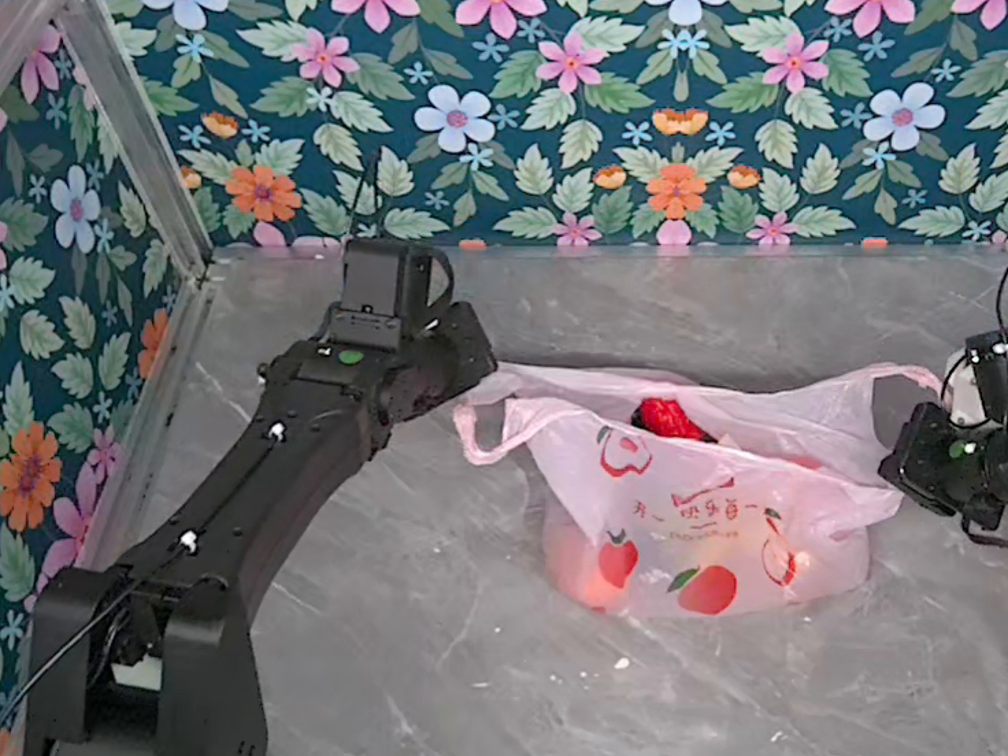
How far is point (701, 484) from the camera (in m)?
0.849
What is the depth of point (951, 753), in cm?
86.1
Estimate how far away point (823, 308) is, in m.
1.183
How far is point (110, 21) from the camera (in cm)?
102.3
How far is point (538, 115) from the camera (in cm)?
112.3
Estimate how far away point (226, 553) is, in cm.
49.6
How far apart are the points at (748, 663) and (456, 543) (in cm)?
30.4
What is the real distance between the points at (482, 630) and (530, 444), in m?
0.221
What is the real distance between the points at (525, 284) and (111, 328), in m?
0.463
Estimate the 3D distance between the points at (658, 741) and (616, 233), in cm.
61.1
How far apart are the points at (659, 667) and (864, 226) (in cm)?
61.0
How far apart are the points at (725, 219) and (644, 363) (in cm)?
22.8
